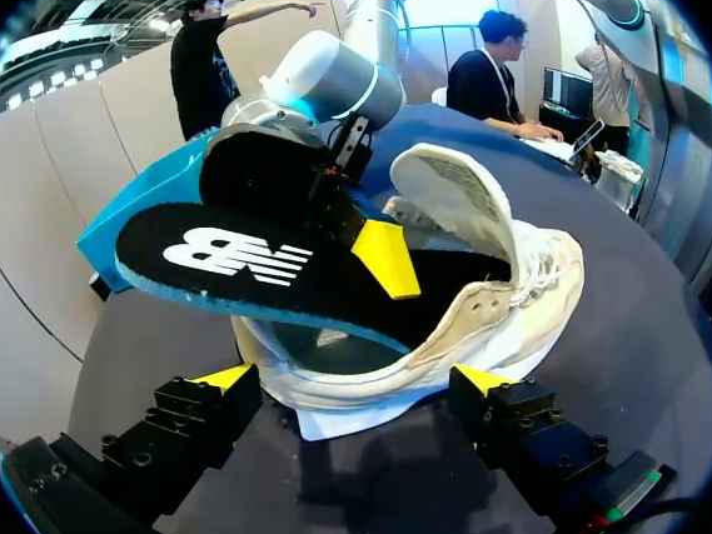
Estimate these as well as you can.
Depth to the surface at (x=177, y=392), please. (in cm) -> Its depth is about 6.4 centimetres.
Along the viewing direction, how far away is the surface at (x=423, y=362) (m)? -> 0.116 metres.
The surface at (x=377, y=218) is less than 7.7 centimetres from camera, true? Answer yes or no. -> no
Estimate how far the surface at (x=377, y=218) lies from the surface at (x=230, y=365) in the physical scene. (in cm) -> About 20.3 centimetres apart.
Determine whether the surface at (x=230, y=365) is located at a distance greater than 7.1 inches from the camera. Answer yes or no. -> yes
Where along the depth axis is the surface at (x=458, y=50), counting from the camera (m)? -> 1.464 metres, roughly.
